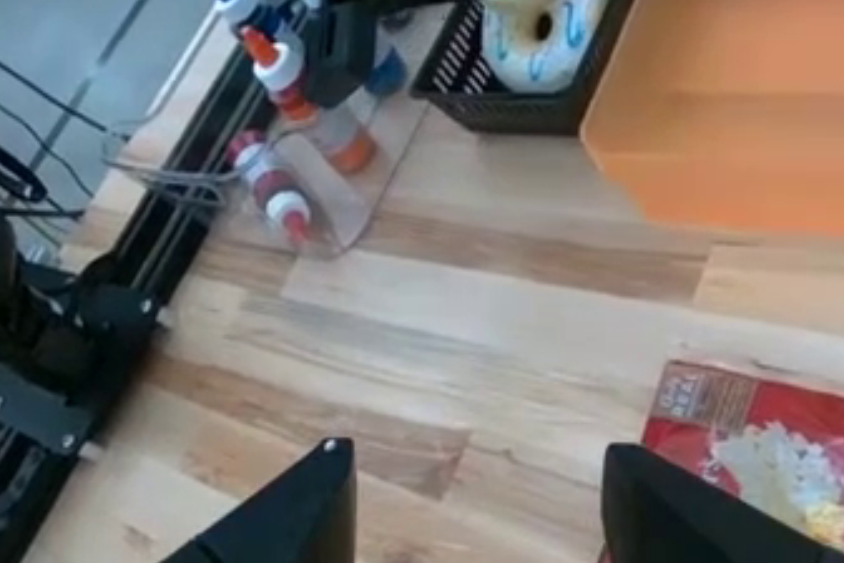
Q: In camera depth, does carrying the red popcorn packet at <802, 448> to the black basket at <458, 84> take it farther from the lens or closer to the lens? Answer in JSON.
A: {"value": "farther"}
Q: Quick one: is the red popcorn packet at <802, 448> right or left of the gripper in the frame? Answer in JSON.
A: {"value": "right"}
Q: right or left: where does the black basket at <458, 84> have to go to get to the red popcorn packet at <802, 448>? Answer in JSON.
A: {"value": "right"}
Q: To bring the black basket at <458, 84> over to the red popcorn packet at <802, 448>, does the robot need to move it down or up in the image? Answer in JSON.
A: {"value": "down"}
